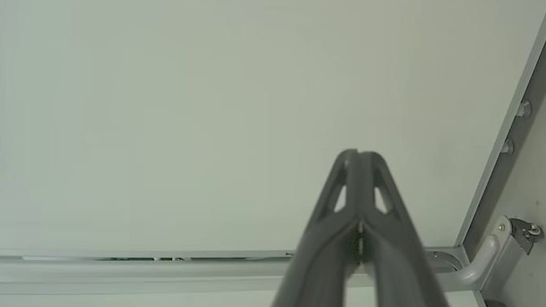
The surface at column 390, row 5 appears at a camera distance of 0.588 m.
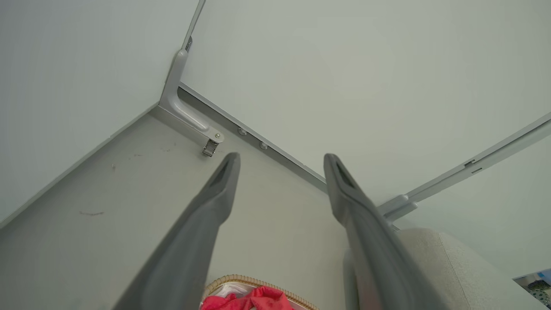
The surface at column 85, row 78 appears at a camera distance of 0.274 m.
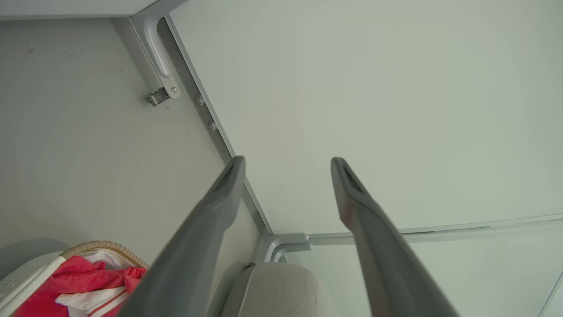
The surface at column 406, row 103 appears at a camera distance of 0.568 m.
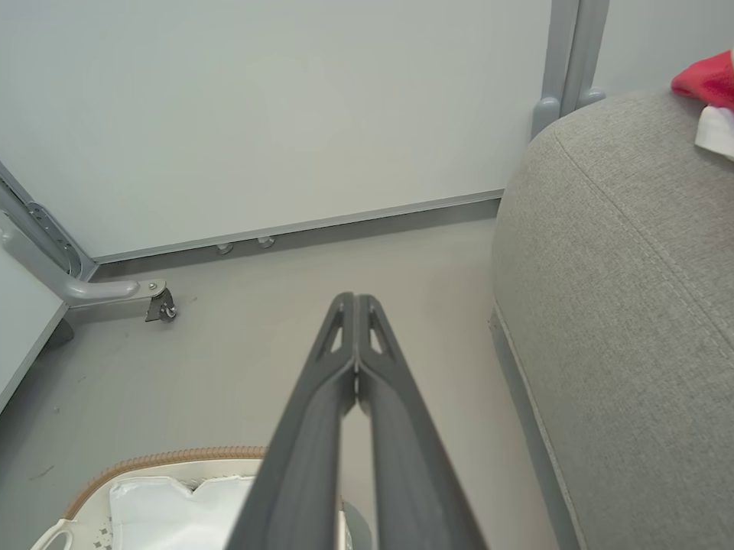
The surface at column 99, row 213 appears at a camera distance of 0.717 m.
